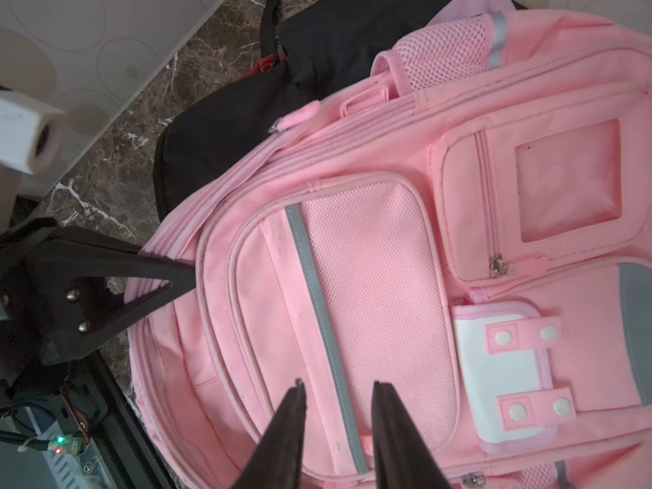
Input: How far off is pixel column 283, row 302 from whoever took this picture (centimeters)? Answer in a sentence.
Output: It's about 19.7 cm away.
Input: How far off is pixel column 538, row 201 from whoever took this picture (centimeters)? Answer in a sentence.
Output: It's about 19.2 cm away.
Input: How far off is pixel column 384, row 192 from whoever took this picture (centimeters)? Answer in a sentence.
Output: It's about 18.3 cm away.
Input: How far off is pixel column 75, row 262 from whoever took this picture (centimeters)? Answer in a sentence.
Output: It's about 15.5 cm away.
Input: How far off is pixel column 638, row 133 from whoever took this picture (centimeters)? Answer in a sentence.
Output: It's about 17.8 cm away.
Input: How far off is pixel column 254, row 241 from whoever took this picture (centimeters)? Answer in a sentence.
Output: It's about 18.5 cm away.
